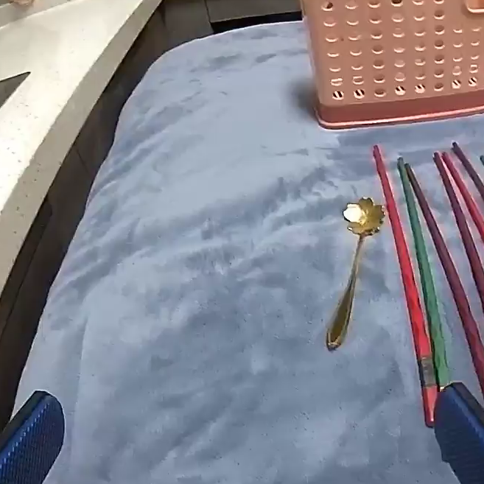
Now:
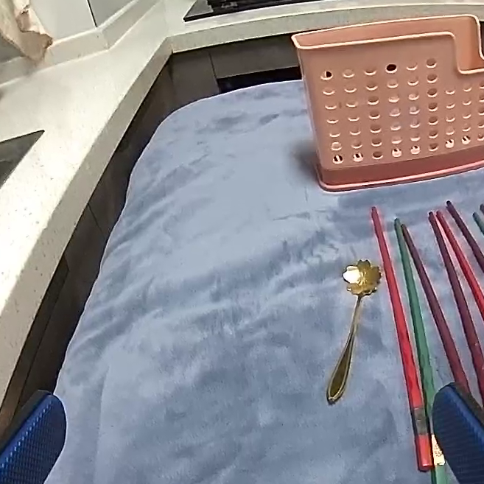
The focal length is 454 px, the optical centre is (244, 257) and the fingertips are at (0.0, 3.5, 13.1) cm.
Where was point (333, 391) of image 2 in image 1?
[333, 337]
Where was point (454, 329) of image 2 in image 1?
[463, 274]
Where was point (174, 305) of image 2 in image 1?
[163, 244]
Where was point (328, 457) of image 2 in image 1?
[327, 409]
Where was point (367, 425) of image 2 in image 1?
[370, 375]
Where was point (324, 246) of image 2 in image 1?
[323, 183]
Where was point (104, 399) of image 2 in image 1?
[86, 345]
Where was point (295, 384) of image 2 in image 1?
[291, 328]
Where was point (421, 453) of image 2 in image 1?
[428, 407]
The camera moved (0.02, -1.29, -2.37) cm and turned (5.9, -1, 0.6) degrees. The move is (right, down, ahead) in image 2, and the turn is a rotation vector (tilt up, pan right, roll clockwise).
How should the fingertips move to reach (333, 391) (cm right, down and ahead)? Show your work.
Same point in image 1: (333, 337)
Lens distortion: too large to triangulate
Depth by eye: about 27.3 cm
Right of the camera: about 5.6 cm
Down from the camera: about 8.5 cm
From the fingertips = (right, down, depth) - fingertips = (5.6, 8.5, 27.3) - (0.0, 3.5, 13.1) = (5.6, 5.0, 14.2) cm
If I closed now, would that point be between the fingertips? no
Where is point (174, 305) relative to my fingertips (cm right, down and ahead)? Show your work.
Same point in image 1: (163, 244)
Lens distortion: too large to triangulate
Depth by eye: about 35.7 cm
Right of the camera = (x - centre x) * depth / focal length = (174 - 244) * 35.7 / 454 = -5.5 cm
Down from the camera = (y - centre y) * depth / focal length = (305 - 257) * 35.7 / 454 = 3.8 cm
From the fingertips = (right, down, depth) - fingertips = (-5.5, 3.8, 35.7) - (0.0, 3.5, 13.1) = (-5.5, 0.3, 22.6) cm
If I closed now, would that point be between the fingertips? no
